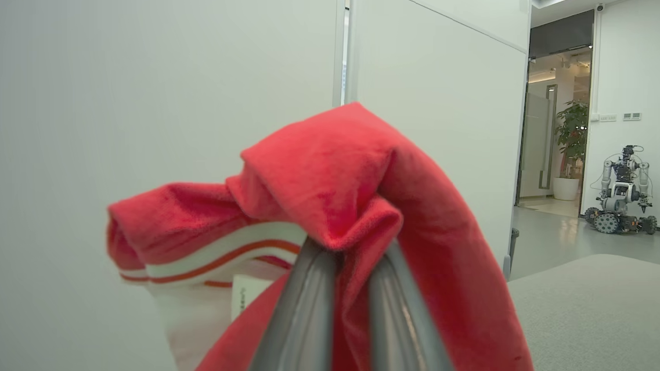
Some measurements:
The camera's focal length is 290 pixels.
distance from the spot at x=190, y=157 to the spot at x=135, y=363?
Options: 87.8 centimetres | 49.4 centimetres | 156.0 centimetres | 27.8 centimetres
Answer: 49.4 centimetres
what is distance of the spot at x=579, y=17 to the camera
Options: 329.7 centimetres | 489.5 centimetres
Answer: 329.7 centimetres
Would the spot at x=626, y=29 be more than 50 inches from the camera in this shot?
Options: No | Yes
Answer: Yes
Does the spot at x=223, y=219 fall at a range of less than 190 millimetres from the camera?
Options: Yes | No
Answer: Yes
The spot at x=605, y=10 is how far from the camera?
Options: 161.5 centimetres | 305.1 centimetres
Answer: 305.1 centimetres
